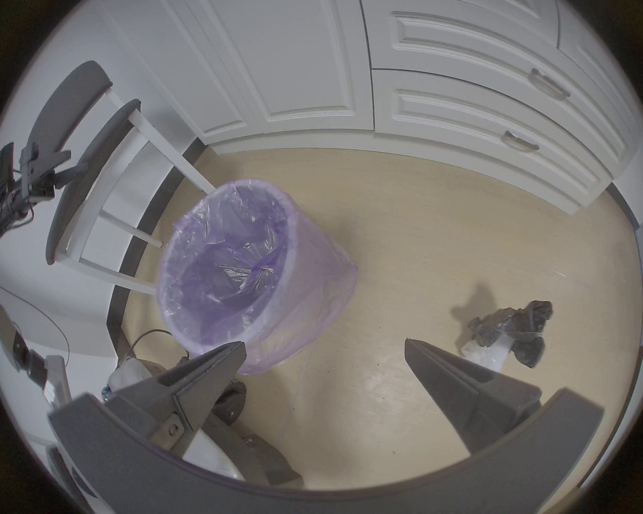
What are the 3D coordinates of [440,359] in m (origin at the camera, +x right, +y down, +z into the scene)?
(0.052, 0.044, 0.059)

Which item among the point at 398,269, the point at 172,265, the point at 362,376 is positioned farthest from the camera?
the point at 398,269

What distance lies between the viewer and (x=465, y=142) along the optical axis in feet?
1.053

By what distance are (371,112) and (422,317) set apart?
1.690ft

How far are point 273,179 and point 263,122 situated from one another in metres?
0.213

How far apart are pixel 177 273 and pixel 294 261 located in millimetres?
207

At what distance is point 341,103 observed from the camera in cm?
37.1

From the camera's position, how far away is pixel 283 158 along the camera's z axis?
59.5 centimetres

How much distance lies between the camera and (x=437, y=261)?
34.8 centimetres

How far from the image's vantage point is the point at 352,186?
18.59 inches

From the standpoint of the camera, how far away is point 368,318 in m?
0.346

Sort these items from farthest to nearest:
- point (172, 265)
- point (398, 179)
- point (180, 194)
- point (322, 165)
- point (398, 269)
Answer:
1. point (180, 194)
2. point (322, 165)
3. point (398, 179)
4. point (398, 269)
5. point (172, 265)

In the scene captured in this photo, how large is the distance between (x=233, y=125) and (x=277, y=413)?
0.935 meters

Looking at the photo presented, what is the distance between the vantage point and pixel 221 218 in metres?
0.254

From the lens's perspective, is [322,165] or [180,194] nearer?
[322,165]

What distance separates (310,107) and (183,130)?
32.83 inches

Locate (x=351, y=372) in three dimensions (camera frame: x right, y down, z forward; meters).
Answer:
(0.061, 0.234, 0.313)

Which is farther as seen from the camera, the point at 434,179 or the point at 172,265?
the point at 434,179

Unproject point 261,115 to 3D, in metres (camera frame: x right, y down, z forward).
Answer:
(-0.203, -0.481, 0.467)

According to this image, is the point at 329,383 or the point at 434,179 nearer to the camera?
the point at 329,383

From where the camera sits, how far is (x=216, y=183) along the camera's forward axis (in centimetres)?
65.6

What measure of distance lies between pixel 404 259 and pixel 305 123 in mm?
502

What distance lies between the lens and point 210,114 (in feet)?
1.596
